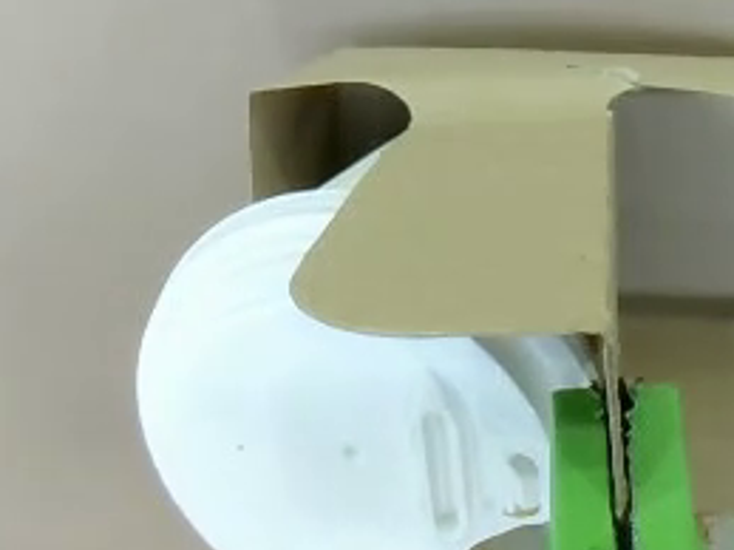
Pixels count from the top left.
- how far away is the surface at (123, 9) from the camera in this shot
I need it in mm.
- About 363 mm from the camera.
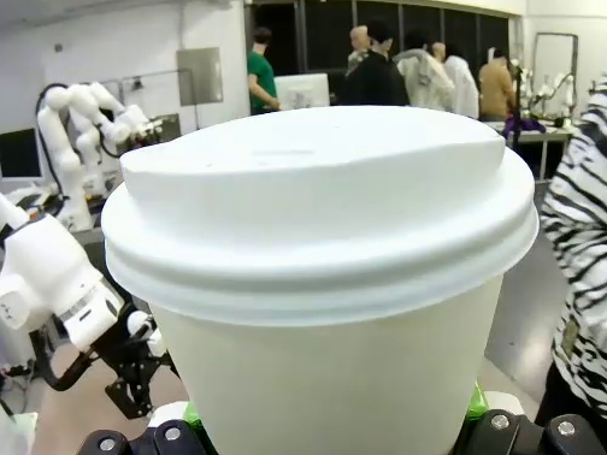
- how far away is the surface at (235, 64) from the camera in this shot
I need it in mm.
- About 5859 mm from the camera.
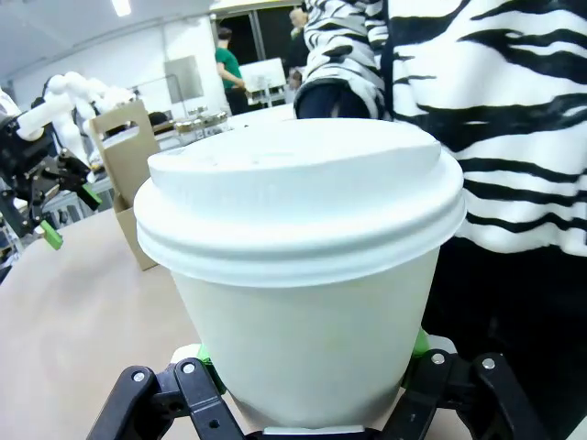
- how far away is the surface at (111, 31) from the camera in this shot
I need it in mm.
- About 4375 mm from the camera.
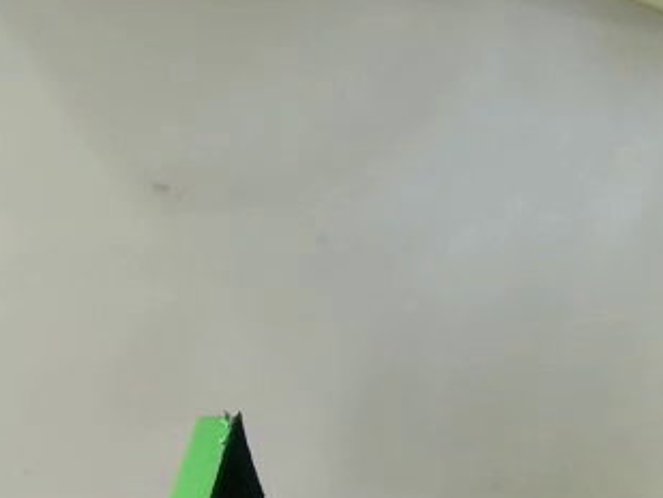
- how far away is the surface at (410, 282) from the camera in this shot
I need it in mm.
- About 386 mm from the camera.
